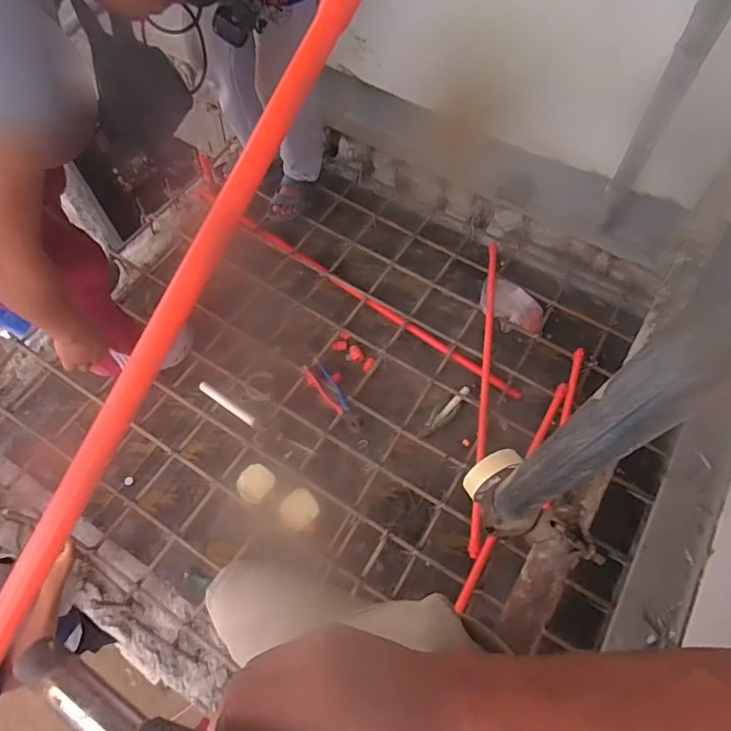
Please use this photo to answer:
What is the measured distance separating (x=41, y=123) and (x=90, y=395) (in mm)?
897

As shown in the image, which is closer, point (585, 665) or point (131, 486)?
point (585, 665)

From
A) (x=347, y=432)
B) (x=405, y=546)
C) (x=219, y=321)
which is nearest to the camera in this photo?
(x=405, y=546)

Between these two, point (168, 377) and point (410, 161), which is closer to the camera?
point (168, 377)

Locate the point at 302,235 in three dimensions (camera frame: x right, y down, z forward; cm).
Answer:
(-21.2, -43.6, 170.8)

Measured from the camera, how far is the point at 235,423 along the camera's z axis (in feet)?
4.734

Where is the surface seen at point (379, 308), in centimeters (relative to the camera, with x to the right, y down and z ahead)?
(4.4, -17.5, 157.1)

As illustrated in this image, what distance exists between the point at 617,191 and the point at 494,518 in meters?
0.983

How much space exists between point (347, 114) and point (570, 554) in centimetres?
155.5

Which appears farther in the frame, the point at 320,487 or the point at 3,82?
the point at 320,487

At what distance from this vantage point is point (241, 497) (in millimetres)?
1351

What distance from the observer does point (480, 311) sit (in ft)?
5.019

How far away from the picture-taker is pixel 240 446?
4.642 feet

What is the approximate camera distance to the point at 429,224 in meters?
1.823

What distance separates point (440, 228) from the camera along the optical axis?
1.820 m

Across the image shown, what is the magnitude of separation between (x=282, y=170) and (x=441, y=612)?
1.484 m

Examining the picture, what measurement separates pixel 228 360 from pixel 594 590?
117.8cm

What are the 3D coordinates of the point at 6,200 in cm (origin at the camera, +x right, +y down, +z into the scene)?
(-51.0, -23.4, 72.6)

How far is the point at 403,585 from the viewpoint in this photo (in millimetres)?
1251

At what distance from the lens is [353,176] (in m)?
1.852

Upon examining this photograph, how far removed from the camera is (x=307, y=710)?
257mm

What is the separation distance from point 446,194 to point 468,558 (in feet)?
3.810

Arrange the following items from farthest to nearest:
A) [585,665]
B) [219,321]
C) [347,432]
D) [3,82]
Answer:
[219,321] > [347,432] > [3,82] > [585,665]
